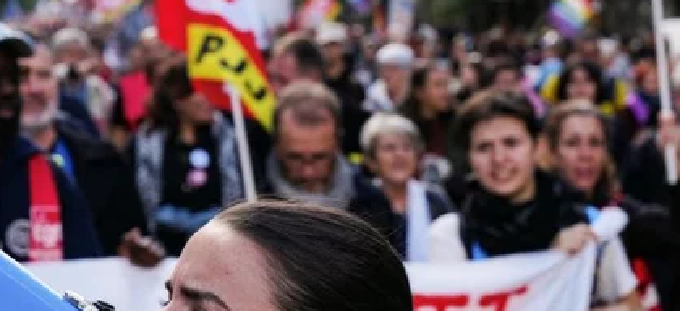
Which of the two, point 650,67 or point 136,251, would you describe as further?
point 650,67

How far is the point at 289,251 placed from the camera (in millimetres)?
2373

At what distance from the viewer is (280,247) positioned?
237 cm

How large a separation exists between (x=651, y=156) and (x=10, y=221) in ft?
9.39

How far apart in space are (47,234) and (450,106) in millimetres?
5333

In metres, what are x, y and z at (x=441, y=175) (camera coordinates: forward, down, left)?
(8.76, 0.09, -0.47)

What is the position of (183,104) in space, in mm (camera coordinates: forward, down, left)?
(7785, -213, 651)

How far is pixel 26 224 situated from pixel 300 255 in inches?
107

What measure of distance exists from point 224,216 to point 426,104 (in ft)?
24.0

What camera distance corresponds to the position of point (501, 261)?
539 cm

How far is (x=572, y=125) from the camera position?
623 centimetres

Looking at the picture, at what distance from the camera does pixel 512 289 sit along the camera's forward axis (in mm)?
5434

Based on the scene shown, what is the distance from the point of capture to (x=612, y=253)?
220 inches

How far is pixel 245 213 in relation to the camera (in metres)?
2.44

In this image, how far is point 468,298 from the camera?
5409 millimetres

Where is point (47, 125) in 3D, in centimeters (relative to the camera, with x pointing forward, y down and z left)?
(674, -11, 106)

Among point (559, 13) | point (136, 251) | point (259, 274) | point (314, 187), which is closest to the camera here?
point (259, 274)

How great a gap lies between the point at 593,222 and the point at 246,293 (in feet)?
11.1

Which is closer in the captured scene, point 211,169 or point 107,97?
point 211,169

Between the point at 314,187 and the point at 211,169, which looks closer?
the point at 314,187

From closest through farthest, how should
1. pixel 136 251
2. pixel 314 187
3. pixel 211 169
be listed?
pixel 136 251, pixel 314 187, pixel 211 169

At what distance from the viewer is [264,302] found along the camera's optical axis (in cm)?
234

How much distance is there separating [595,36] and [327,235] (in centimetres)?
1603
